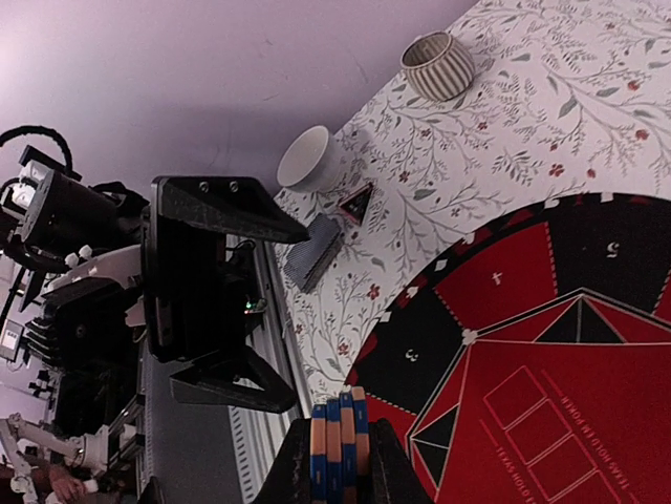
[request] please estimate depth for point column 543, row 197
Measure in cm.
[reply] 31.5 centimetres
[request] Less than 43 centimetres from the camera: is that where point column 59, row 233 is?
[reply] yep
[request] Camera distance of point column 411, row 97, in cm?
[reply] 54.1 centimetres
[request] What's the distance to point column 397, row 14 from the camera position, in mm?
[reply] 580 millimetres
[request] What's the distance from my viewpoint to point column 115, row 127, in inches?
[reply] 22.7 inches
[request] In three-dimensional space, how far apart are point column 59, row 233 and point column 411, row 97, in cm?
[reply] 52.5 centimetres
